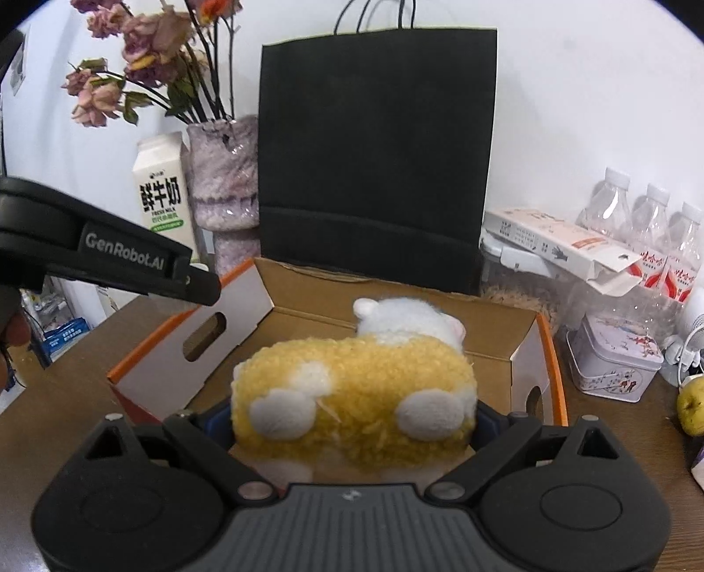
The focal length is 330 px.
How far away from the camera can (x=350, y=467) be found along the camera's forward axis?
9.5 cm

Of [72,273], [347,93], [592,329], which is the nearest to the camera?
[72,273]

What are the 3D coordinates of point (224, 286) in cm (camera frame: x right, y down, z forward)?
(-13.5, -3.2, 32.6)

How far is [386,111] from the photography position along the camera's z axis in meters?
0.251

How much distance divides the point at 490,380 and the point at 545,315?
90 mm

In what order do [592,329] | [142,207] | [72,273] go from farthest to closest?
[142,207]
[592,329]
[72,273]

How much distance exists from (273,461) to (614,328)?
36.7 cm

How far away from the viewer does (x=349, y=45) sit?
0.229m

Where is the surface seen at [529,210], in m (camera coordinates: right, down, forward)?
(0.200, -0.120, 0.316)

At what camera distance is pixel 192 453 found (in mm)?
66

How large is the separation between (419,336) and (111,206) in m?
0.938

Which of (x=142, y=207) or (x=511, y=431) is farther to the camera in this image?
(x=142, y=207)

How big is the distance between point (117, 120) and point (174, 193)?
1.507ft

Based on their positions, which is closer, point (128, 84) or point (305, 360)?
point (305, 360)

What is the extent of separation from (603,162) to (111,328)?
0.673m

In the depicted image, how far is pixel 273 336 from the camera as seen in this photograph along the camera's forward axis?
361 millimetres

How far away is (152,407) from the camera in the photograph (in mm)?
236

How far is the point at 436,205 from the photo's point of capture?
0.278 metres

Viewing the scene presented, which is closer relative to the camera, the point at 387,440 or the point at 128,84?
the point at 387,440

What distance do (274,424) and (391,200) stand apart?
25.6 centimetres

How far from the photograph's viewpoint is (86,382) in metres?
0.285

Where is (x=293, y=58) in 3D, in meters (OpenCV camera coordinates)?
(-0.061, -0.266, 0.255)

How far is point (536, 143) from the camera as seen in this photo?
0.294 meters
